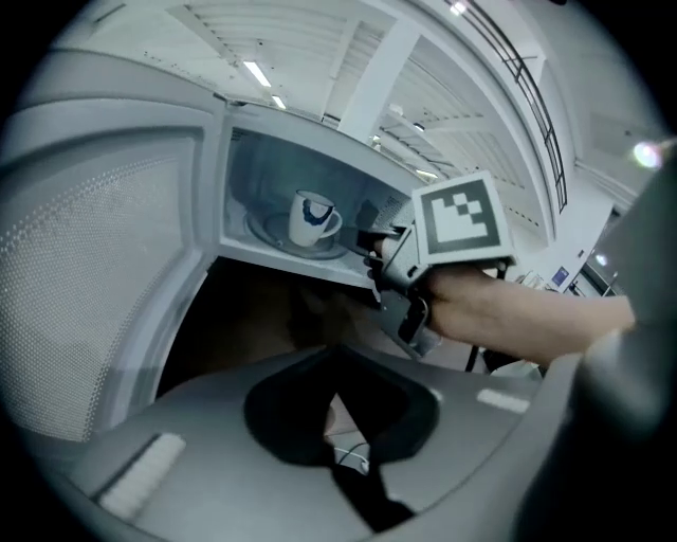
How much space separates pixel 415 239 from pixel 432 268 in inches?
1.23

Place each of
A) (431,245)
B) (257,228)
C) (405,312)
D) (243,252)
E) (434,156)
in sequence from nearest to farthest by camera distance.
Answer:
(431,245), (405,312), (243,252), (257,228), (434,156)

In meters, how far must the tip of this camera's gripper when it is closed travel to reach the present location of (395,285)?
0.079

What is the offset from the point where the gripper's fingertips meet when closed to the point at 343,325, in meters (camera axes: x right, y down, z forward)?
(0.004, 0.036, 0.149)

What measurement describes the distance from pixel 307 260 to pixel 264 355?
0.549ft

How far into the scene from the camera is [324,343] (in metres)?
0.220

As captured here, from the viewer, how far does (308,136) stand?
154mm

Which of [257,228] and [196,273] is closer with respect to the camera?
[196,273]

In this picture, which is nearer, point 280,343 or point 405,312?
point 405,312

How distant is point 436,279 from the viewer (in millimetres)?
140

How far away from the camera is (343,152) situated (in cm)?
17.1

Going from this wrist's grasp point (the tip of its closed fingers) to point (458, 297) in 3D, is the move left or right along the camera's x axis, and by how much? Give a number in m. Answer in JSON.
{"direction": "right", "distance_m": 0.107}

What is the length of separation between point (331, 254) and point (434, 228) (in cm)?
22.4

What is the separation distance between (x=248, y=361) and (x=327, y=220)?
0.809 feet

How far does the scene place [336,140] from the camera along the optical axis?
0.161m

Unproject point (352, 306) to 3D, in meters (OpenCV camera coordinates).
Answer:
(0.032, 0.067, 0.302)

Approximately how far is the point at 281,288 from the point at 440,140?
13.473 feet

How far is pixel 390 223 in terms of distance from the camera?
0.852ft

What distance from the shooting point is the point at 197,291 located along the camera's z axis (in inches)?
7.30

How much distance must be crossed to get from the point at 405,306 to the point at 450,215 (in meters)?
0.100

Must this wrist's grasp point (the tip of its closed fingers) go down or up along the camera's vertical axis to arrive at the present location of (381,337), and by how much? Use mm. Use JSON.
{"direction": "down", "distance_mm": 64}

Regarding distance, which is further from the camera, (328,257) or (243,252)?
(328,257)

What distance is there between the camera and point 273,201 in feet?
1.309

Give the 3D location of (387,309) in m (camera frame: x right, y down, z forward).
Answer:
(0.059, 0.043, 0.175)

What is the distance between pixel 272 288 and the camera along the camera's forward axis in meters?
0.257

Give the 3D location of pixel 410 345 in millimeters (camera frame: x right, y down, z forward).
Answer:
(81, 80, 154)

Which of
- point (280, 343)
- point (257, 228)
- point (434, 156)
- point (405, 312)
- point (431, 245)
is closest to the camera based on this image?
point (431, 245)
